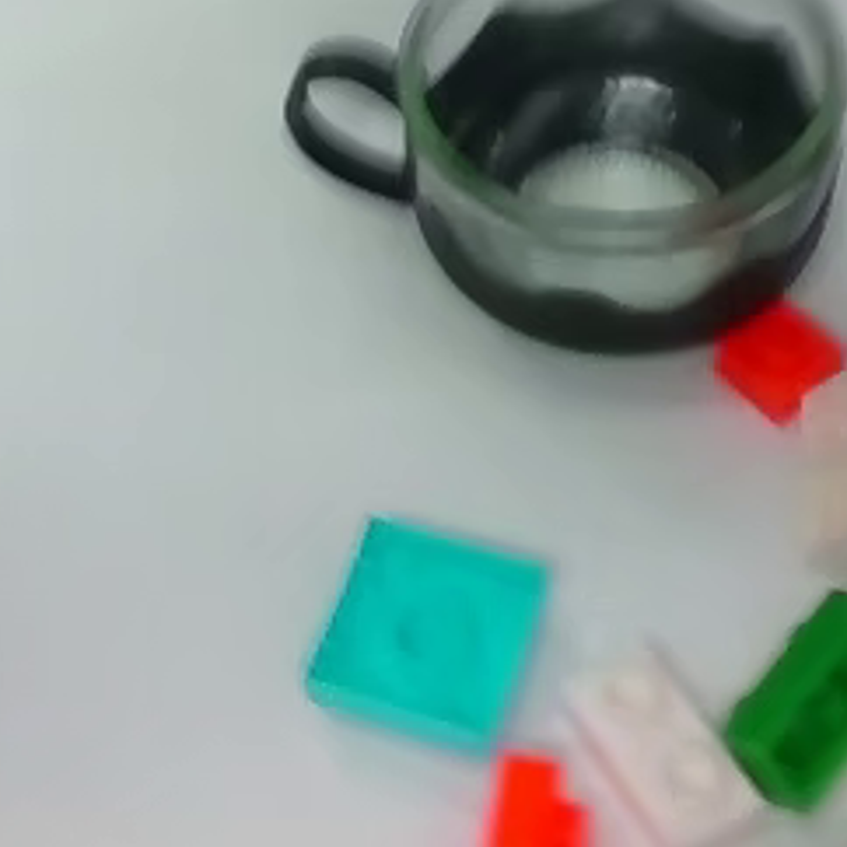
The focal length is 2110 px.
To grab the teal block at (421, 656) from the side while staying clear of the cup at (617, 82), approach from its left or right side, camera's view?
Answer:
Left
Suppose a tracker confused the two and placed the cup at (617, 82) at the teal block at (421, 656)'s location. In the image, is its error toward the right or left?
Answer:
Left
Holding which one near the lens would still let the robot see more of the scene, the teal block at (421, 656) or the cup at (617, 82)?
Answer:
The teal block
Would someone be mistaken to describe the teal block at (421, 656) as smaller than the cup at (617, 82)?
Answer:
No
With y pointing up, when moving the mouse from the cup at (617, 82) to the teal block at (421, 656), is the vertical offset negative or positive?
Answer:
Negative
